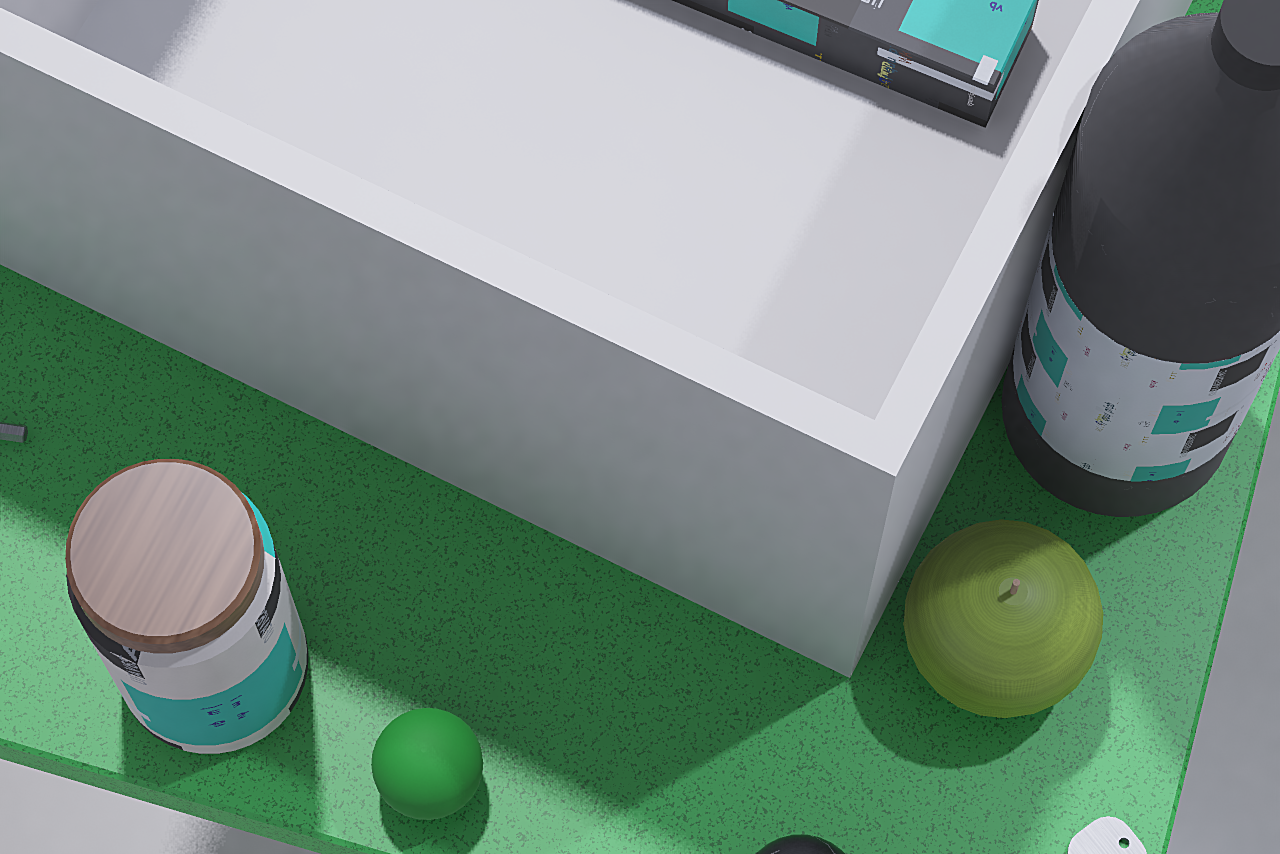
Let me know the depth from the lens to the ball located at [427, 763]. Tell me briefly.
Maybe 1097mm.

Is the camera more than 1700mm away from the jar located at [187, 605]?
No

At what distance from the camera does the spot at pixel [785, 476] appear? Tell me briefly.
Approximately 990mm.

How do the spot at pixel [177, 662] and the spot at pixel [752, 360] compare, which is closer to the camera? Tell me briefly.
Closer: the spot at pixel [177, 662]

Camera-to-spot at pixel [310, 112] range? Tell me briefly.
1226mm from the camera.

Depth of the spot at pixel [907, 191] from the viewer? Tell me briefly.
1214mm.

